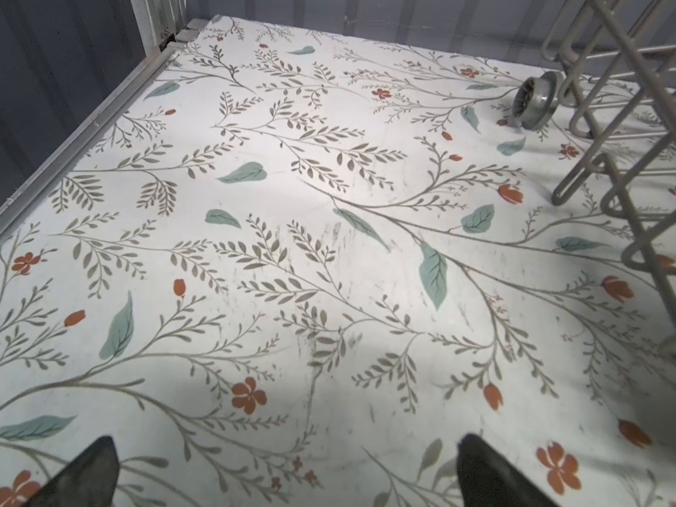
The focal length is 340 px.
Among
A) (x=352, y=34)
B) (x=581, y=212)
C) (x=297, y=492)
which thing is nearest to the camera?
(x=297, y=492)

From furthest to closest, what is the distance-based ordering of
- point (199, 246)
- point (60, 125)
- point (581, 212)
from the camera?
point (60, 125)
point (581, 212)
point (199, 246)

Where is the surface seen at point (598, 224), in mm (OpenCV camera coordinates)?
(156, -16, 236)

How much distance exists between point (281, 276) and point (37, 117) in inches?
10.25

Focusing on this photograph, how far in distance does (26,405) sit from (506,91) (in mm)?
385

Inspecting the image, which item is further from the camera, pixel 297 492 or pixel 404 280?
pixel 404 280

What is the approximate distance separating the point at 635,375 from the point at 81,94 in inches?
17.41

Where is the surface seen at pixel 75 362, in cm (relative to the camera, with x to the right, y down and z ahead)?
(-11.8, 4.6, 13.6)

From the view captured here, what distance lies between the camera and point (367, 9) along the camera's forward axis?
36.8 cm

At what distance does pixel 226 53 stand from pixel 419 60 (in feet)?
0.587

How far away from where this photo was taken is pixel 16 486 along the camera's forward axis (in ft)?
0.354

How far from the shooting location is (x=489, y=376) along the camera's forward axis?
16.7 cm

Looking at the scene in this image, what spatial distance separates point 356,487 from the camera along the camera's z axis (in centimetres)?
13.1

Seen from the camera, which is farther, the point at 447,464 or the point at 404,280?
the point at 404,280

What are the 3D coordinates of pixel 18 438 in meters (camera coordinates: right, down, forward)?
(-0.128, 0.069, 0.116)

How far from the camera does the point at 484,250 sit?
0.693 feet

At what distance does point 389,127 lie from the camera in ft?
0.884

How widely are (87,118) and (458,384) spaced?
1.231 ft

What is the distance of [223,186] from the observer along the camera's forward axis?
0.693 feet

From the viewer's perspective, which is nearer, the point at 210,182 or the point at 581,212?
the point at 210,182

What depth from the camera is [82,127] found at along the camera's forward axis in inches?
11.59

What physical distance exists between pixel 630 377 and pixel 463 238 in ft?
0.307

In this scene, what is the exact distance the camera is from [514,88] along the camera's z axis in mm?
323
